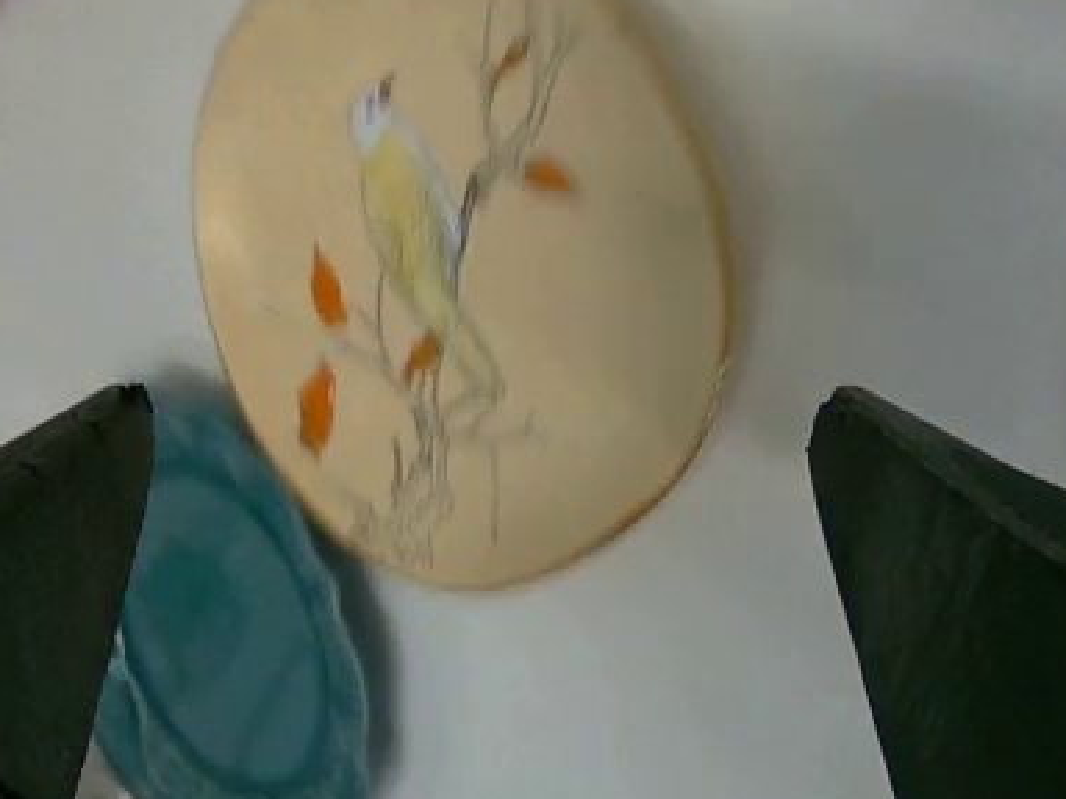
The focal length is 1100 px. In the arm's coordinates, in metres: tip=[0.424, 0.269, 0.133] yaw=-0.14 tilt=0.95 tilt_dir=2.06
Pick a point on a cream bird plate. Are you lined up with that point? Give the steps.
Cream bird plate: at (464, 242)
Where the gripper would land, going straight down: (865, 275)
Error right in the picture ~ -0.118 m
Error up in the picture ~ -0.001 m
Picture right, in the arm's axes = (cos(yaw), sin(yaw)) = (cos(-0.14), sin(-0.14)) = (0.990, -0.140)
Picture up, in the arm's axes = (-sin(yaw), cos(yaw)) = (0.140, 0.990)
Move = error right * picture right + error up * picture up = -0.118 * (0.990, -0.140) + (-0.001) * (0.140, 0.990) = (-0.117, 0.016) m
Target = tip + move = (0.424, 0.269) + (-0.117, 0.016) = (0.307, 0.285) m
Distance to move = sqrt((-0.117)**2 + 0.016**2) = 0.118 m
Lined up (within 0.02 m)? 0.118 >= 0.02, so no
